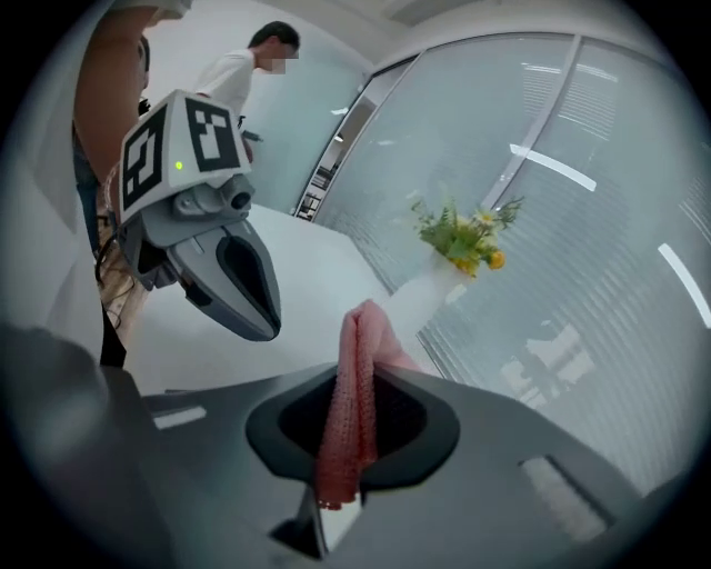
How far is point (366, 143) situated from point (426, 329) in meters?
1.197

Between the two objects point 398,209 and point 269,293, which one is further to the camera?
point 398,209

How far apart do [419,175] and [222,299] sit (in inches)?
29.55

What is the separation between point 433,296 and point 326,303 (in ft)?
0.792

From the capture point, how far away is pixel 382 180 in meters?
0.767

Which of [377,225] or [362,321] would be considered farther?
[377,225]

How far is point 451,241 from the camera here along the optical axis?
24.2cm

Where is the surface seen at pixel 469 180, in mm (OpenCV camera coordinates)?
(354, -319, 429)

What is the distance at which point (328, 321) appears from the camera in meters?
0.354

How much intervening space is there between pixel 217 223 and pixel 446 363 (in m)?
0.551

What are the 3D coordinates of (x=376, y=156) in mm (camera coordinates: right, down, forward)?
(106, -730, 847)

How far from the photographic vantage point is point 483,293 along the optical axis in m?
0.374

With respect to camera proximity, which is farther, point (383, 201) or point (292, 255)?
point (383, 201)

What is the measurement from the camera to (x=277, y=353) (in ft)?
0.781

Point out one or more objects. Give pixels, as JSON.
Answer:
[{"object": "cloth", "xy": [353, 406]}]

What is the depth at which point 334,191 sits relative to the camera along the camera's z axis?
3.804ft

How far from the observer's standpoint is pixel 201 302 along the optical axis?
3.25 inches

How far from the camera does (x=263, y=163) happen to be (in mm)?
1615
